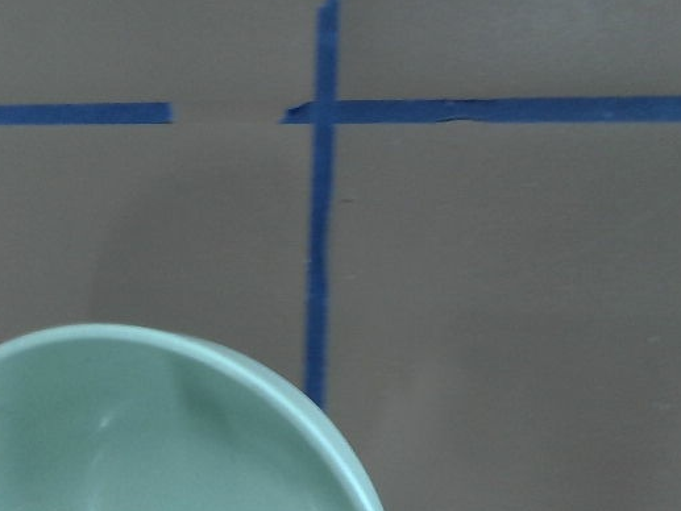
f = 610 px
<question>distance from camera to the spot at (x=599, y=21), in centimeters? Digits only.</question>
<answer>23.9</answer>
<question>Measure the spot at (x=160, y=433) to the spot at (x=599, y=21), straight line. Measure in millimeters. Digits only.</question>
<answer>223</answer>
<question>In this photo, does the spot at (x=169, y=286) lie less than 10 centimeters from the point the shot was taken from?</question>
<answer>No</answer>
